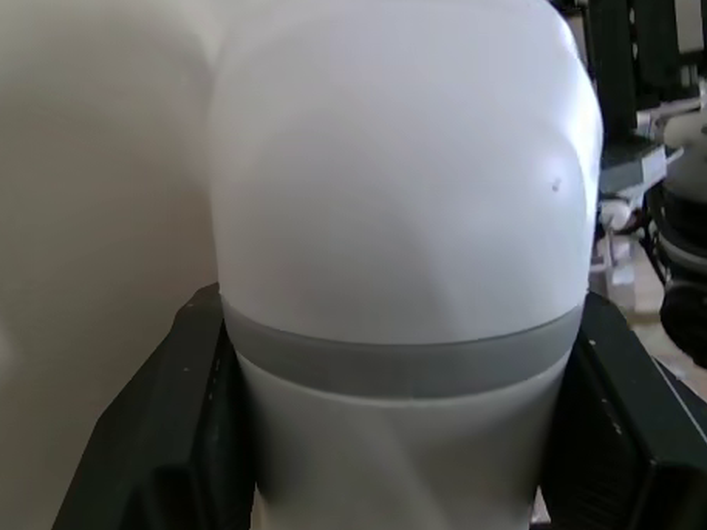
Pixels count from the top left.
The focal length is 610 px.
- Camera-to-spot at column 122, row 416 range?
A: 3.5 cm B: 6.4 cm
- B
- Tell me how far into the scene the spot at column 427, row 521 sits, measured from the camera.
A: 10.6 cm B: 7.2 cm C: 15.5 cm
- B
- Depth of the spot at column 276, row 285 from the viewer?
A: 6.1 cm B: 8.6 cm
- A
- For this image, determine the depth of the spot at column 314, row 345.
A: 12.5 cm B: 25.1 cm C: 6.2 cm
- C
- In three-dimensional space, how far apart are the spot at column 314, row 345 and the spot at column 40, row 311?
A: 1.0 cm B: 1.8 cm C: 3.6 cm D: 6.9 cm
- C
